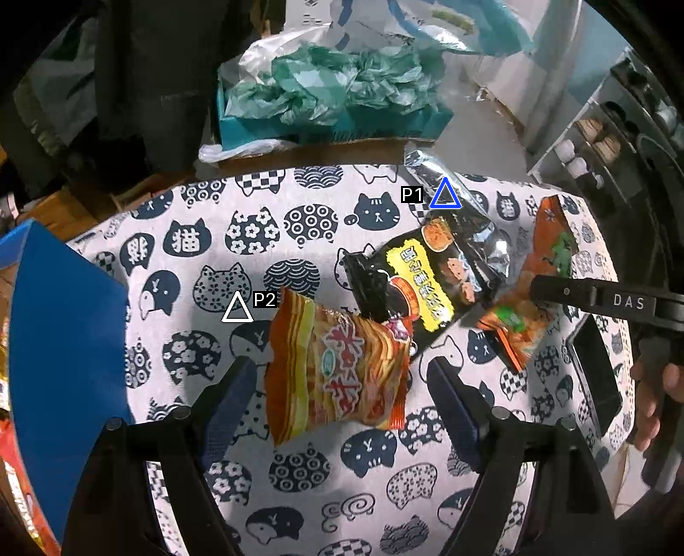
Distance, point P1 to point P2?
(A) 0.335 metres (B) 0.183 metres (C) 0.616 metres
B
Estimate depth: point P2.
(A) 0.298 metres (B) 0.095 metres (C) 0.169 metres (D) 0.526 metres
C
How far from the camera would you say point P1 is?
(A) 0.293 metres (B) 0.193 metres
B
